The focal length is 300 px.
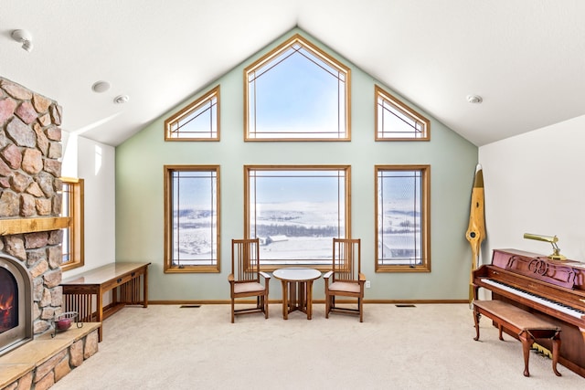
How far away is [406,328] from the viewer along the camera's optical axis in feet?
12.2

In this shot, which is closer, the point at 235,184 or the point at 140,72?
the point at 140,72

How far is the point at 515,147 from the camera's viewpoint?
390cm

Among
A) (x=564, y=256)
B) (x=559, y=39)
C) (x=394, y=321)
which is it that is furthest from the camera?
(x=394, y=321)

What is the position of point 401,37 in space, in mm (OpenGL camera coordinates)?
(1252, 1802, -3486)

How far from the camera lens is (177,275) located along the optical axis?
15.2ft

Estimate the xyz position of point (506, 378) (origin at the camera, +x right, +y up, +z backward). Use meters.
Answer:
(1.88, -1.61, -2.67)

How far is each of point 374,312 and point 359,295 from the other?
58cm

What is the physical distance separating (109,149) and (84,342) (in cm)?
272

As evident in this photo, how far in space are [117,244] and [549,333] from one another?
533 centimetres

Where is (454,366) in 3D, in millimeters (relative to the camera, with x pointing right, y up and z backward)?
(1520, -1610, -2850)

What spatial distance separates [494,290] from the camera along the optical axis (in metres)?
3.43

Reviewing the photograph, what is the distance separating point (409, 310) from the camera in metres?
4.30

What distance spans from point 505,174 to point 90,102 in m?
5.20

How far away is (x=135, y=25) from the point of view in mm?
2805

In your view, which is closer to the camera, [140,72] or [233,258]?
[140,72]

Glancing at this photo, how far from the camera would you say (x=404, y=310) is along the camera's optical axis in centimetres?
429

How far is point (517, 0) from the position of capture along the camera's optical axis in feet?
7.84

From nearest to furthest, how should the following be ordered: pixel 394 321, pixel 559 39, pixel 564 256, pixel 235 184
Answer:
pixel 559 39
pixel 564 256
pixel 394 321
pixel 235 184

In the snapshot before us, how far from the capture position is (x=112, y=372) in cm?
277

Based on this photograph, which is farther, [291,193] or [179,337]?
[291,193]

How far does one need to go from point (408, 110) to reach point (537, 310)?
120 inches

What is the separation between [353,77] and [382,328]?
11.8ft
